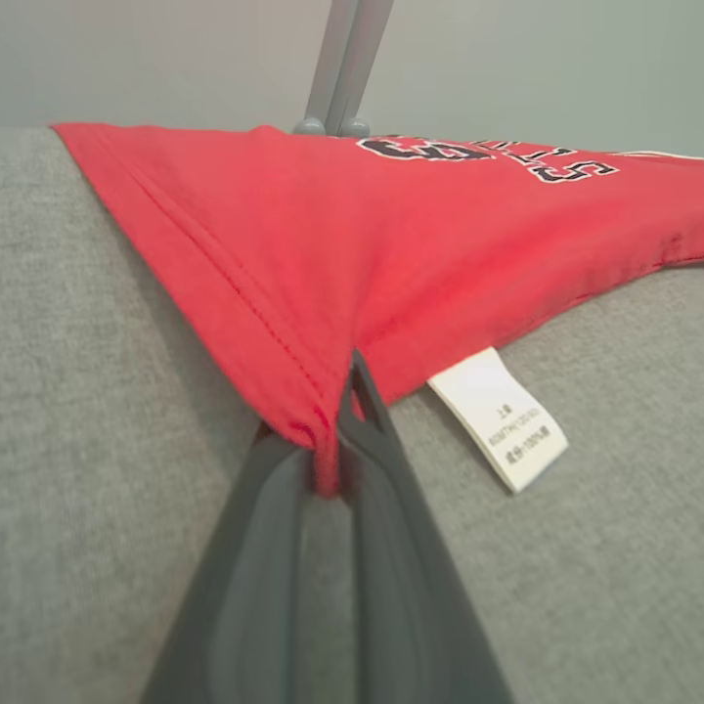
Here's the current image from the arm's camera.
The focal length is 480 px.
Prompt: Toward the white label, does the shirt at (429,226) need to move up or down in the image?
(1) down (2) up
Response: 1

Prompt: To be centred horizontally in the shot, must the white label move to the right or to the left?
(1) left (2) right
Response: 1

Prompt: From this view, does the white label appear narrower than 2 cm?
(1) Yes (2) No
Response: 2

